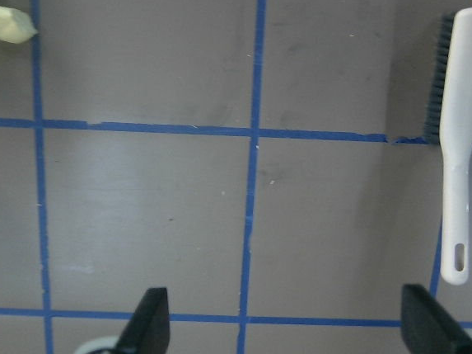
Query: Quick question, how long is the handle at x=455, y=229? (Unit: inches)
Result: 4.7 inches.
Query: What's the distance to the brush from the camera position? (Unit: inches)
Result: 14.7 inches.
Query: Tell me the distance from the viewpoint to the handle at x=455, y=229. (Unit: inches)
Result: 15.1 inches.
